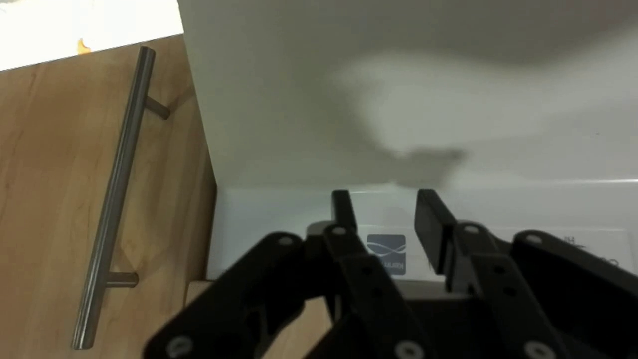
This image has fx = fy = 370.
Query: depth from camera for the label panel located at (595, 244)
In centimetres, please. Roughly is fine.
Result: 19 centimetres from the camera.
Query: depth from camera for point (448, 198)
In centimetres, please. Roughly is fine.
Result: 22 centimetres from the camera.
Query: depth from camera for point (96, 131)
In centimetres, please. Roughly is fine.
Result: 32 centimetres from the camera.
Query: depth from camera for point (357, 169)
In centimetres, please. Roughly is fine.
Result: 22 centimetres from the camera.
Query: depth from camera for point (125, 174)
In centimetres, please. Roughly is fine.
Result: 25 centimetres from the camera.
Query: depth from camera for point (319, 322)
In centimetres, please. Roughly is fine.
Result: 22 centimetres from the camera.
